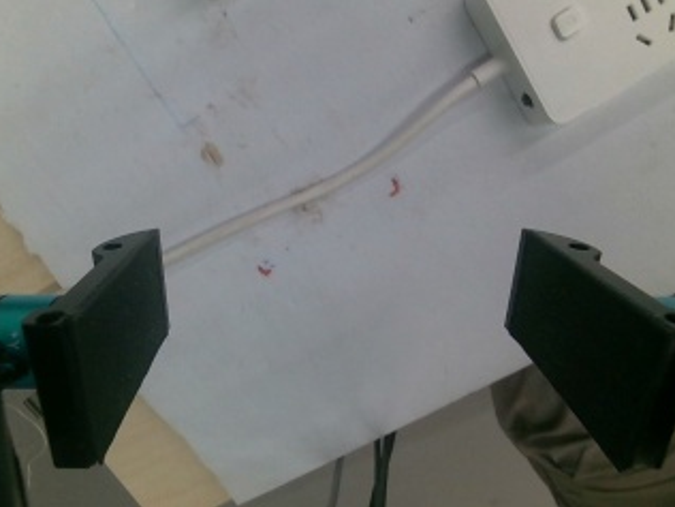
what depth is point (383,65) at
A: 1157 mm B: 433 mm C: 265 mm D: 708 mm
Answer: C
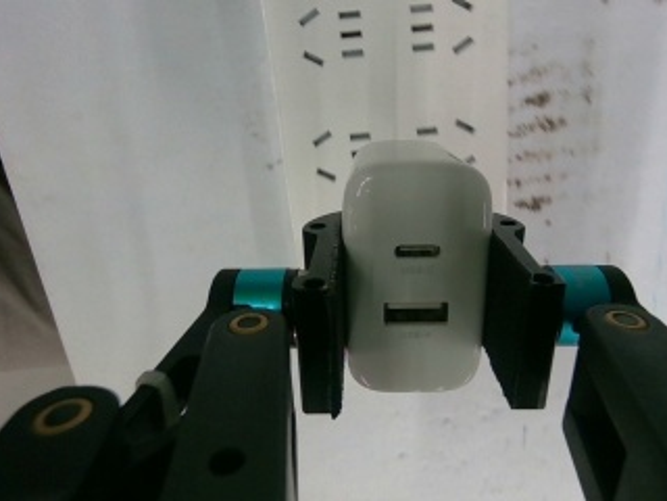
what depth is point (44,385) at
A: 1026 mm B: 2094 mm
Answer: A
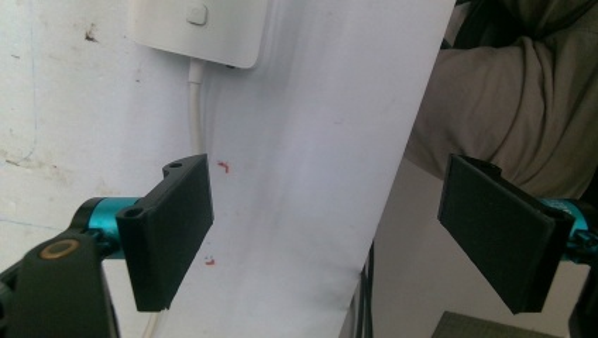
what depth is point (148,272) at
A: 37 mm B: 19 mm C: 73 mm D: 10 mm
Answer: C
